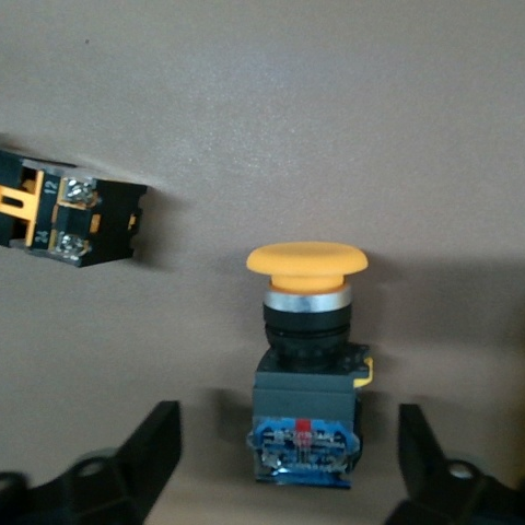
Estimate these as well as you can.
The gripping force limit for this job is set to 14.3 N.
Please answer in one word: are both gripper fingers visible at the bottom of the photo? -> Yes
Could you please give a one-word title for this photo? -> Components
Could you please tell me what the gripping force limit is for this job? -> The gripping force limit for this job is 14.3 N.
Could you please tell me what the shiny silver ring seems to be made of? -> The shiny silver ring seems to be made of metal.
Work out how far the yellow-capped button seen at column 303, row 361 is from the camera's viewpoint. (in cm) -> 13.6cm
sideways offset the yellow-capped button seen at column 303, row 361 vs gripper
(in cm) -> Right 0.5cm
